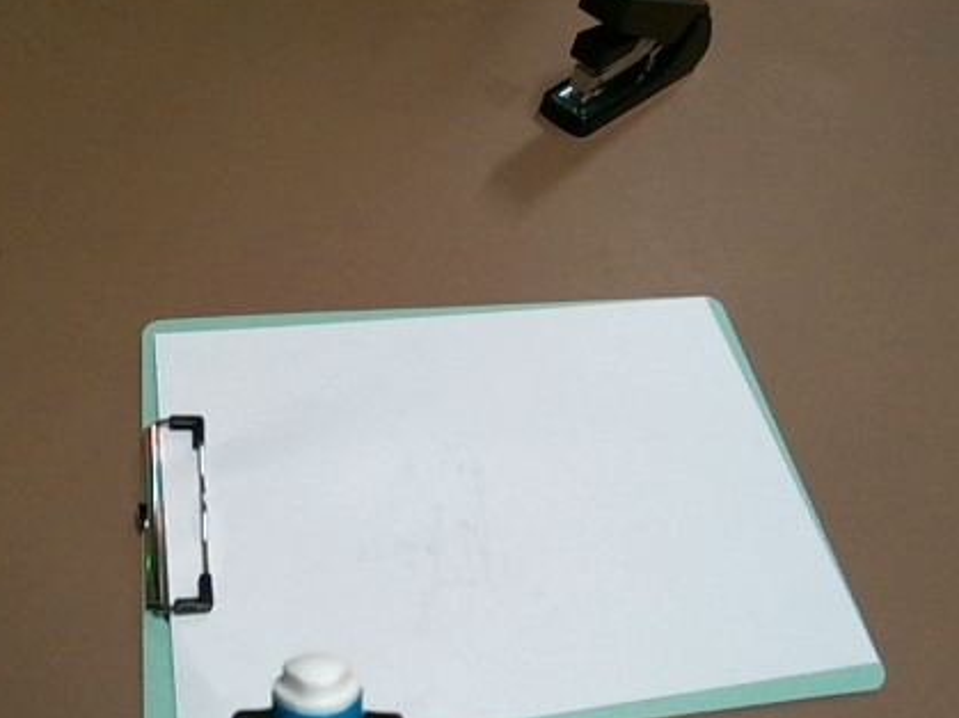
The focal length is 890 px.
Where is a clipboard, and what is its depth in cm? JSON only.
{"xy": [479, 501], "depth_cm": 40.4}
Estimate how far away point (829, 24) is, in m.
0.662
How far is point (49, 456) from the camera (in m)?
0.397
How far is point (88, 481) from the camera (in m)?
0.392
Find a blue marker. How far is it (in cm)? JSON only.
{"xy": [316, 691], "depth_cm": 14.8}
